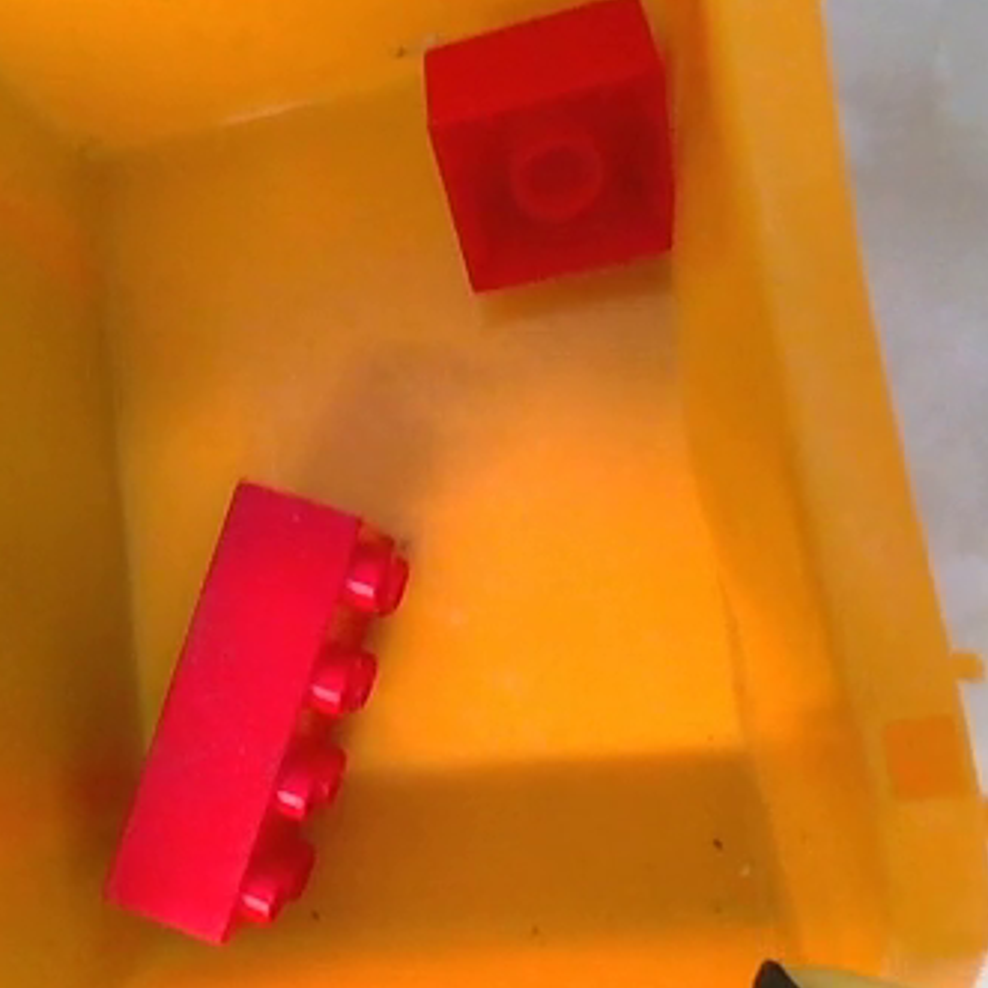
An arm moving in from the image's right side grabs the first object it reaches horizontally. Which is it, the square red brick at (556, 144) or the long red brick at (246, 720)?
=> the square red brick
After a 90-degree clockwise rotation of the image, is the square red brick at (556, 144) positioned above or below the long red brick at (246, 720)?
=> below
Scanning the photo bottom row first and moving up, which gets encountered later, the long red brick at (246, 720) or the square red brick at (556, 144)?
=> the square red brick
